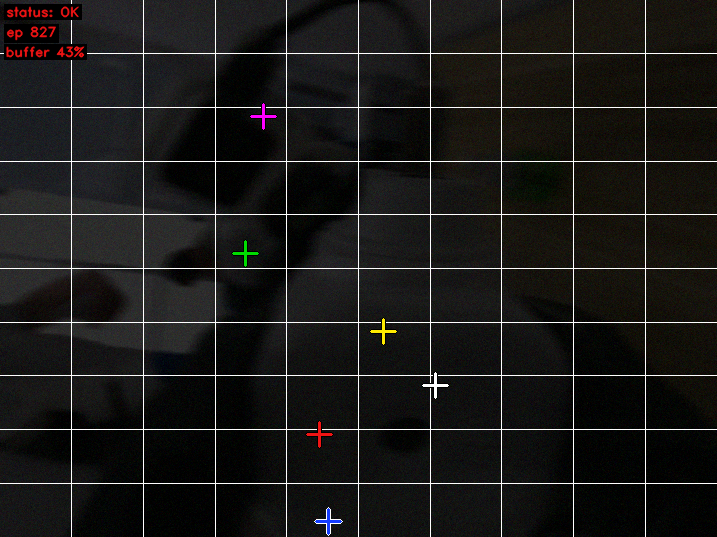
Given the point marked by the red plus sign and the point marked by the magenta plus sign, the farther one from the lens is the point marked by the magenta plus sign.
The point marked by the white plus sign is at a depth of 7 cm.
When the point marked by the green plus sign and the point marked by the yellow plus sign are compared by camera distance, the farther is the point marked by the green plus sign.
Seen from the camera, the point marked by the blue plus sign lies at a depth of 8 cm.
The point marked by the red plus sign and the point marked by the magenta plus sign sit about 14 cm from each other.
